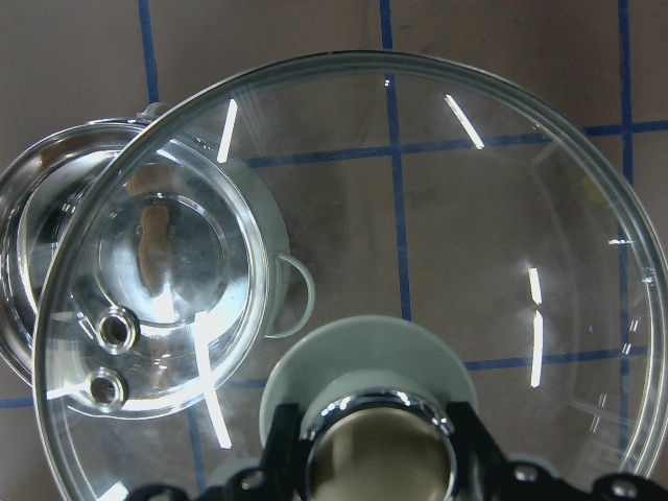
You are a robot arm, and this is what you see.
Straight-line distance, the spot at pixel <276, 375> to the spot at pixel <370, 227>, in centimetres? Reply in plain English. That's roughly 35.9 cm.
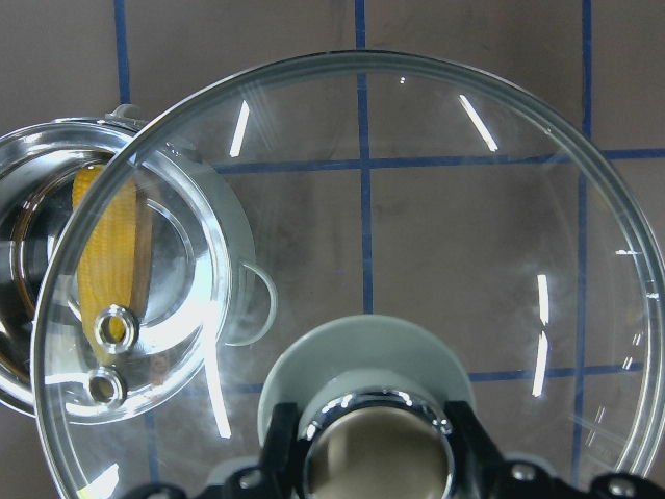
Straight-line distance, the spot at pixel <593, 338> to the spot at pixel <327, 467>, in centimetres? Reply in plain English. That's roughly 41.0 cm.
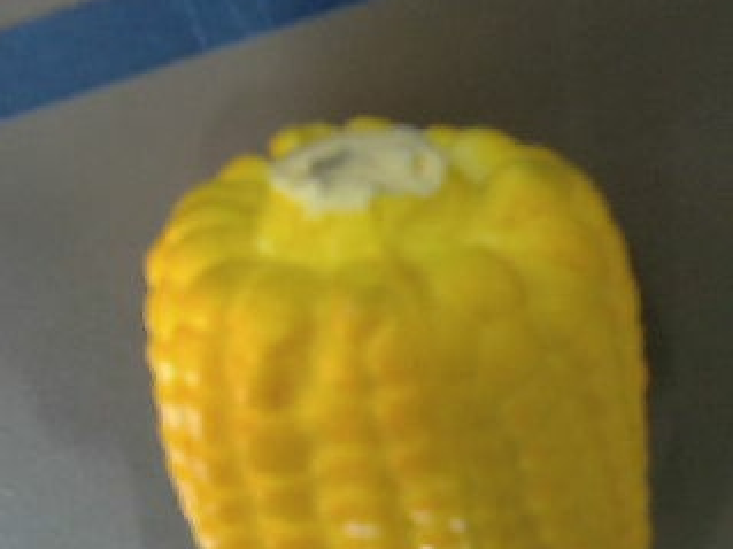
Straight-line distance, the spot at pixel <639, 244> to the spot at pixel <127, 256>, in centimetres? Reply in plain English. That's roughly 6.6 cm.
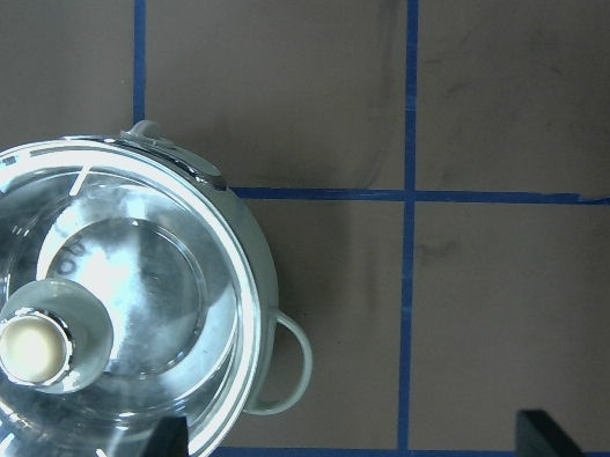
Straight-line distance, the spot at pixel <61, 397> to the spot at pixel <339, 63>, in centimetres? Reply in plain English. That's roughly 35.1 cm.
